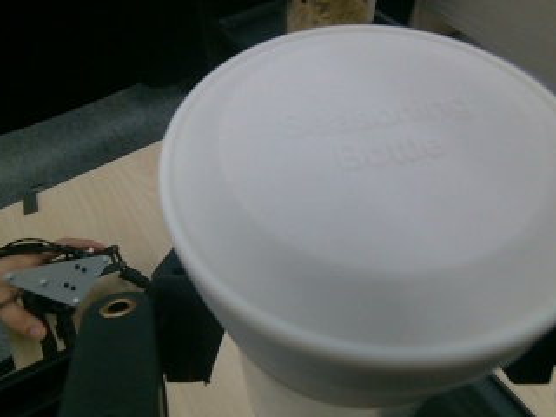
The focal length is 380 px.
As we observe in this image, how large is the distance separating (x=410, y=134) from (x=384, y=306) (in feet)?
0.119

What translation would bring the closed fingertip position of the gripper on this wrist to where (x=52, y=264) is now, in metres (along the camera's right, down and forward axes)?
(-0.241, 0.050, 0.283)

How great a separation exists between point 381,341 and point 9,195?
5.585 ft

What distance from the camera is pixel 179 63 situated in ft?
5.127

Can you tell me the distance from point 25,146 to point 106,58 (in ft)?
1.724

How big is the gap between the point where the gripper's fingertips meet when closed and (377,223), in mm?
48

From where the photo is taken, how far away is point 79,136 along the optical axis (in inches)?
63.48

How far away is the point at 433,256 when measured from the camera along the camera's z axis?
60mm

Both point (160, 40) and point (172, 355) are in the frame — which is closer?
point (172, 355)

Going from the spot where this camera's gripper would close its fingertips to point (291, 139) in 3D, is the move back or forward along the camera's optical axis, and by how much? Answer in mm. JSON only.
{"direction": "back", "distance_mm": 36}

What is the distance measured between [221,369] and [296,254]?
45.2 centimetres

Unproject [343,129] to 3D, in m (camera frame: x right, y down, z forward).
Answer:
(0.013, -0.016, 0.076)

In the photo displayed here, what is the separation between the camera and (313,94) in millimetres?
81

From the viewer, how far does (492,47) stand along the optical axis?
5.932 ft

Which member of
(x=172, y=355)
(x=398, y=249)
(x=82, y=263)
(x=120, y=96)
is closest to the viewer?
(x=398, y=249)

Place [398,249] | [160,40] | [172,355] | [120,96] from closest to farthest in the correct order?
[398,249]
[172,355]
[160,40]
[120,96]

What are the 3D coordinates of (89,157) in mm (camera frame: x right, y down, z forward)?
(-736, -202, 1545)

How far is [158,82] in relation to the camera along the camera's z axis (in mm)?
1581

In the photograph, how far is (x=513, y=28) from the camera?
168.8 centimetres

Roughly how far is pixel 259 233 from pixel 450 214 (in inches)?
1.31

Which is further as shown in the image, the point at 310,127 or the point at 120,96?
the point at 120,96

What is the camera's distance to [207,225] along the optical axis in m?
0.066

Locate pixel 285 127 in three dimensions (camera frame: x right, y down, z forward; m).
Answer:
(0.002, -0.016, 0.077)

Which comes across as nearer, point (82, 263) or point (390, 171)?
point (390, 171)

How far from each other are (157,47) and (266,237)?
1592 mm

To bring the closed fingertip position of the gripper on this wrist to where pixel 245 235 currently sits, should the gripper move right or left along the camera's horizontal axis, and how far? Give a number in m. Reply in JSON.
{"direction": "left", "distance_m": 0.023}

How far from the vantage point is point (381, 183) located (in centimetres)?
6.8
